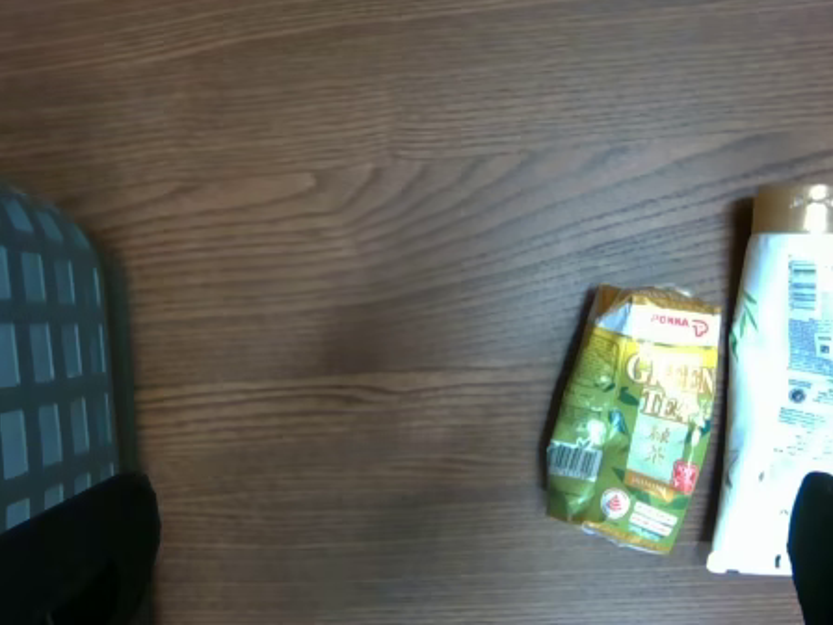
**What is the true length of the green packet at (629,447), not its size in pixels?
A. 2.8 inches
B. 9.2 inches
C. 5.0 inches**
C

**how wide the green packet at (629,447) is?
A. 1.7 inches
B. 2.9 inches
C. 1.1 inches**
B

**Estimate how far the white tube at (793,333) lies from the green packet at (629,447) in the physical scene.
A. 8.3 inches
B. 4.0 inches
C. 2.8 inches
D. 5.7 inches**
B

